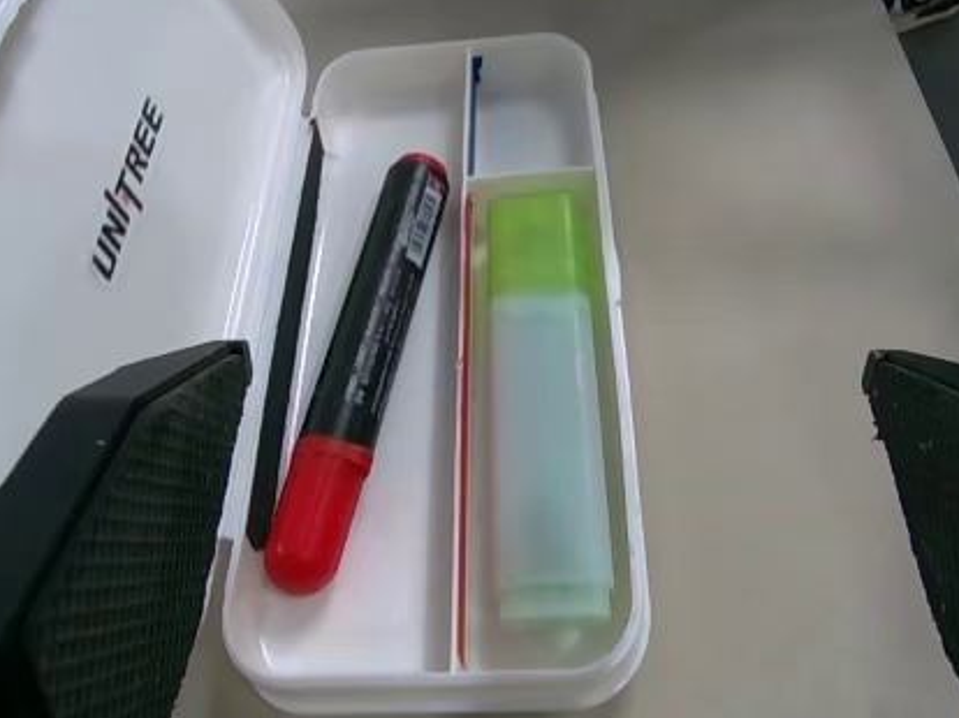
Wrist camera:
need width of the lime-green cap 2.4 centimeters
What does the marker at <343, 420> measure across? 1.6 centimeters
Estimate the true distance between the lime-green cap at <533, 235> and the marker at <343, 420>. 6.8 centimeters
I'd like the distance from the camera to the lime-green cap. 23.5 centimeters
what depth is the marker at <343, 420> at 20.8 centimeters
